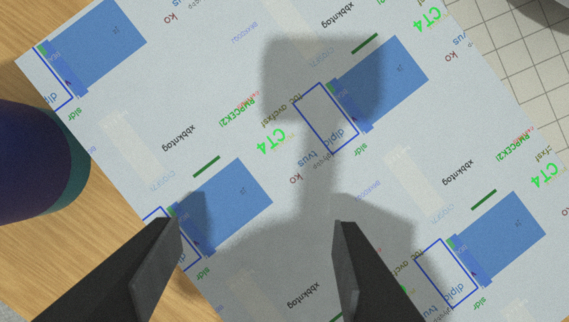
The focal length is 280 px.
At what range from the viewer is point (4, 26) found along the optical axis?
0.500ft

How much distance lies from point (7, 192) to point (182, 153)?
0.07 meters

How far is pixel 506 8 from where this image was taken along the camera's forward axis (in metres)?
0.16

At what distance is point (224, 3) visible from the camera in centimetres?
12.1

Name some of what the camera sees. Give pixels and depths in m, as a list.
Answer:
- book (317, 151): 0.123 m

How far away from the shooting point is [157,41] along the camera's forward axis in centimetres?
12.0

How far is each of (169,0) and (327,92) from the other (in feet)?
0.26

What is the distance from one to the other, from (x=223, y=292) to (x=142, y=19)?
0.403 feet

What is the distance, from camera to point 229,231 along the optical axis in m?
0.12

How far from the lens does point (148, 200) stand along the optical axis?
0.396 ft

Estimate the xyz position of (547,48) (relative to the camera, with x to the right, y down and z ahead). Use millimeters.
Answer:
(153, -65, 162)

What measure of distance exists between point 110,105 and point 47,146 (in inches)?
1.45

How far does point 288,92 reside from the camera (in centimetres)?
12.2

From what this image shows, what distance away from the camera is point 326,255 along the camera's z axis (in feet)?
0.41

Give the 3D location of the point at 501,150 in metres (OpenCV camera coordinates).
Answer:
(0.097, -0.005, 0.125)
